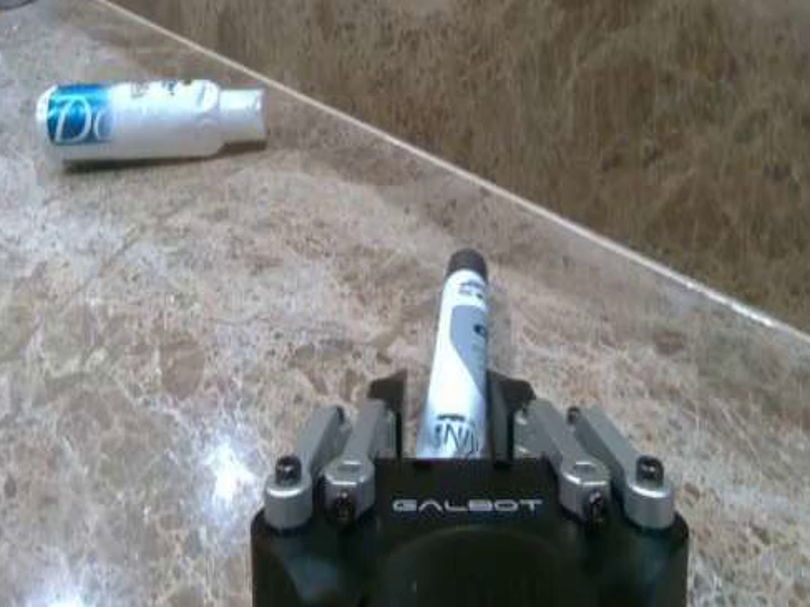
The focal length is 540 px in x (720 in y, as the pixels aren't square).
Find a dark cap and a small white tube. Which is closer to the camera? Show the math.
Dark cap: at (467, 261), depth ≈ 25.9 cm
Small white tube: at (130, 120), depth ≈ 34.8 cm
Depths: 25.9 < 34.8
Closer: dark cap
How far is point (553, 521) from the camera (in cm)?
12.1
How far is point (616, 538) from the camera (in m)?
0.117
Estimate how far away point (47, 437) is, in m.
0.221
